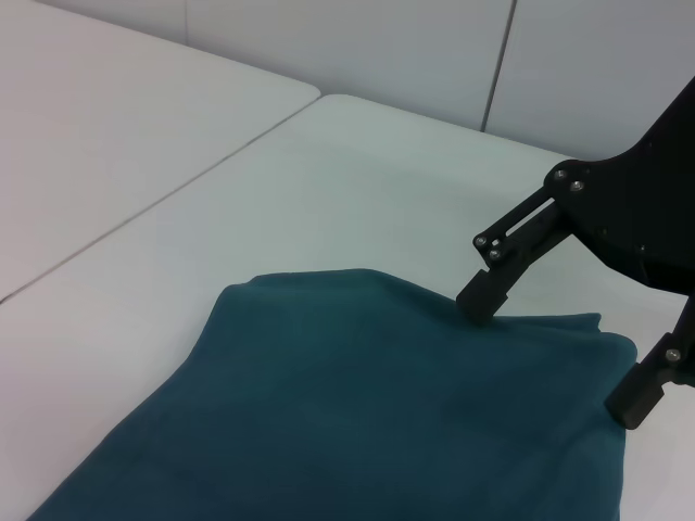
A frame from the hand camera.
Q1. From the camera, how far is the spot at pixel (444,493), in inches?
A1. Close to 12.7 in.

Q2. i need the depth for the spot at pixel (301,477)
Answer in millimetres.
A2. Somewhere near 320 mm.

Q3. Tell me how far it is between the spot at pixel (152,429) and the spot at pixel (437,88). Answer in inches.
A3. Just about 20.0 in.

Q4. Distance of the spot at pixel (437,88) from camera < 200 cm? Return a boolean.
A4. True

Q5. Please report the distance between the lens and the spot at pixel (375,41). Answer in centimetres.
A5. Close to 71.6 cm.

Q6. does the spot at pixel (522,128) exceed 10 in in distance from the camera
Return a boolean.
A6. True

